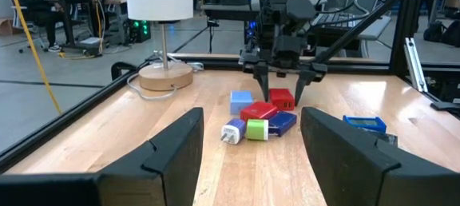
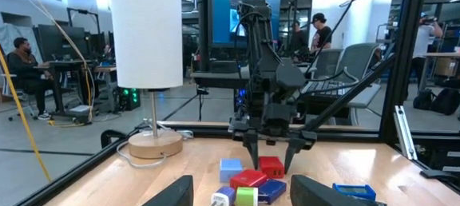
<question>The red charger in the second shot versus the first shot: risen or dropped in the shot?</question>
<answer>dropped</answer>
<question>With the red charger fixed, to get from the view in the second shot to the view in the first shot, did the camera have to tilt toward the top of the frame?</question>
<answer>no</answer>
